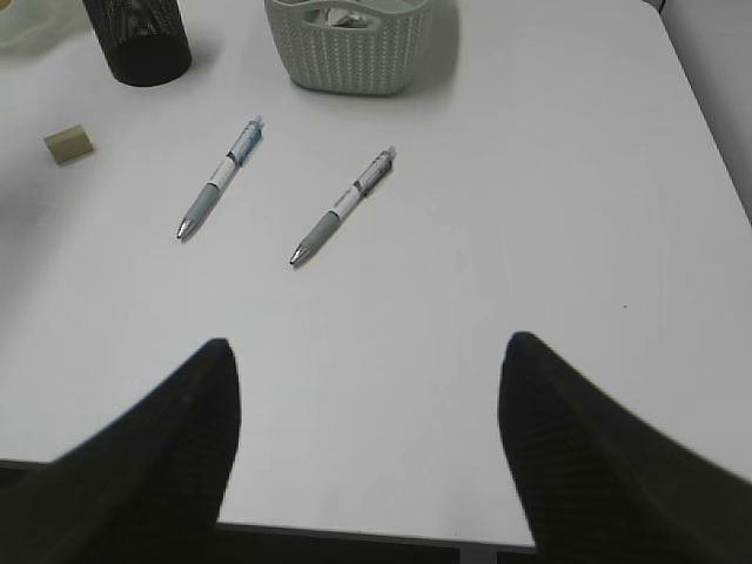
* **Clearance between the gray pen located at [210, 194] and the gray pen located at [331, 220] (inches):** 3.1
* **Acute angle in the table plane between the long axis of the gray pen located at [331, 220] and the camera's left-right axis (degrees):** 57
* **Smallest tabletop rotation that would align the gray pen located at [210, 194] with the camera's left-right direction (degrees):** 72
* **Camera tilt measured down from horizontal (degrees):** 55
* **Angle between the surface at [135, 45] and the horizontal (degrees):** 89
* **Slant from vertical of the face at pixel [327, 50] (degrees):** 6
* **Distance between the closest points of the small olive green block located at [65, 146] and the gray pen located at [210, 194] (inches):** 4.5
